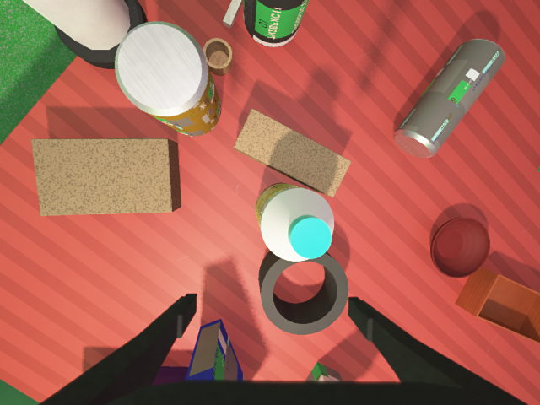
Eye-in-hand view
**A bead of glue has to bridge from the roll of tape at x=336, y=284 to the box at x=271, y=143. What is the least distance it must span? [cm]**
6.3 centimeters.

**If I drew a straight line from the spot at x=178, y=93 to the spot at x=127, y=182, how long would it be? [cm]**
12.8 centimeters.

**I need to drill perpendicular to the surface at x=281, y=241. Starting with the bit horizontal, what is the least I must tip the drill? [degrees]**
34 degrees.

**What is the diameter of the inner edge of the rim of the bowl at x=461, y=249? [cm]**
8.0 centimeters.

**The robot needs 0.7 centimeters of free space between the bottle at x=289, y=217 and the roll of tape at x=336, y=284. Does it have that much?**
Yes.

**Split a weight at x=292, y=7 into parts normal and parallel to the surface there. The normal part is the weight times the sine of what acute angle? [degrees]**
0 degrees.

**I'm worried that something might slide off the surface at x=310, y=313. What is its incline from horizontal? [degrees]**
90 degrees.

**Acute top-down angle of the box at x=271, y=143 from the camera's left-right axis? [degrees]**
26 degrees.

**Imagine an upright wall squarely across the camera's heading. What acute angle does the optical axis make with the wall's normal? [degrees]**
81 degrees.

